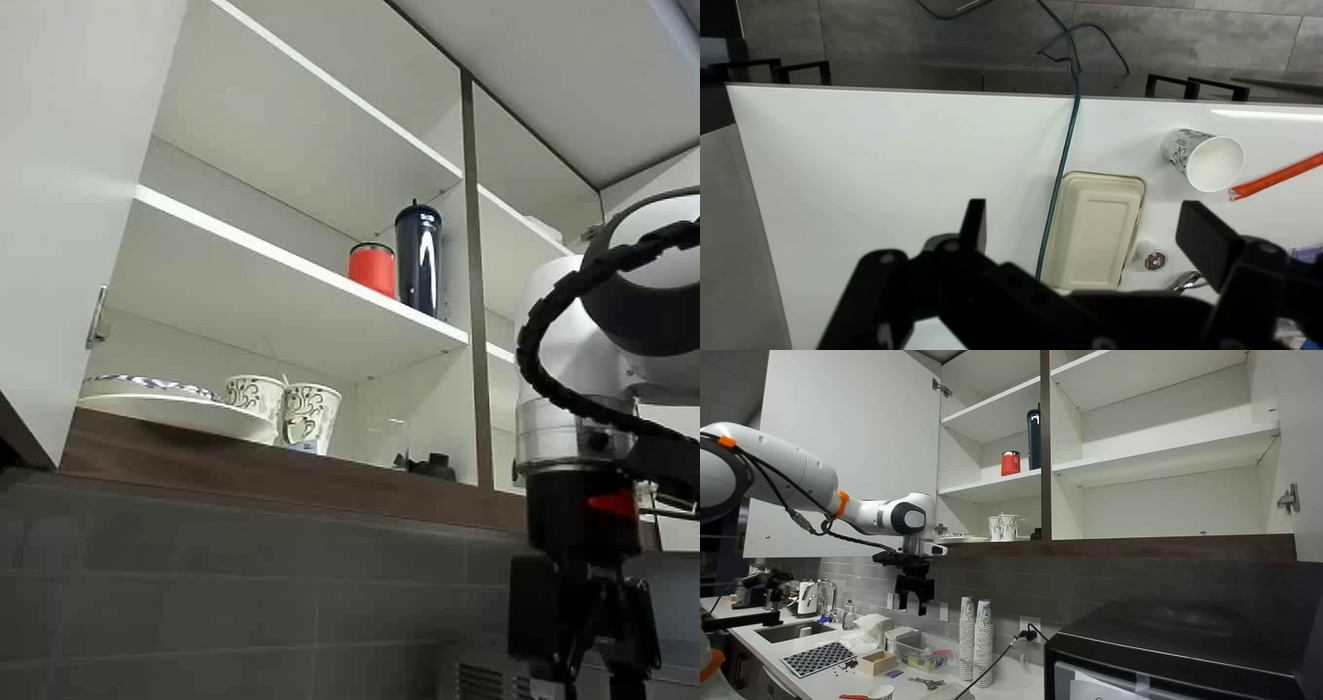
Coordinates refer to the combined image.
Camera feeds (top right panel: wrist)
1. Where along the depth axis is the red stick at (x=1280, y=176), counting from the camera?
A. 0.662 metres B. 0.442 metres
A. 0.662 metres
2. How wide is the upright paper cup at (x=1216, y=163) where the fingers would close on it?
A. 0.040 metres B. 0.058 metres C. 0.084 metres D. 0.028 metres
C. 0.084 metres
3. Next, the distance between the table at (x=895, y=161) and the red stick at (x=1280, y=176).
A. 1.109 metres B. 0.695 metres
B. 0.695 metres
